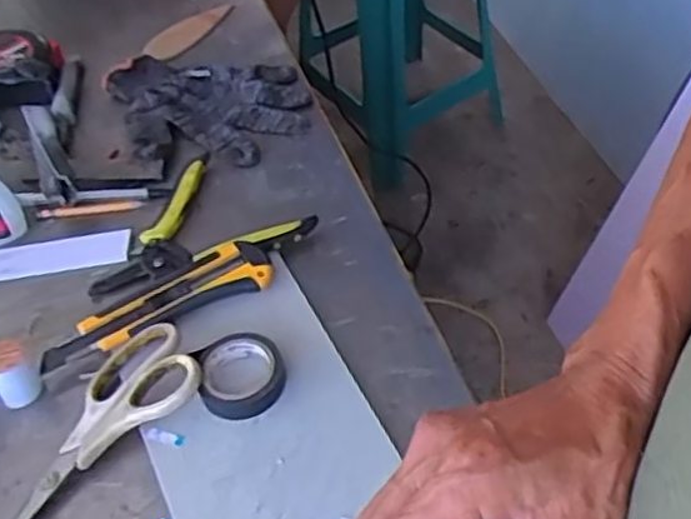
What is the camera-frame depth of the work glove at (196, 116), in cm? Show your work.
Edge pixels: (106, 89), (312, 103)
Physical size across the line of sight ≈ 19.4 cm
Apparent size = √((312 - 106)² + (103 - 89)²) = 206 px
Focal length ≈ 800 px
Distance = focal length · physical size / apparent size = 800 · 19.4 / 206 = 75.3 cm
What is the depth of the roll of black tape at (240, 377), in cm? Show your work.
Edge pixels: (200, 376), (287, 376)
Physical size across the line of sight ≈ 5.9 cm
Apparent size = 287 - 200 = 87 px
Distance = focal length · physical size / apparent size = 800 · 5.9 / 87 = 54.3 cm
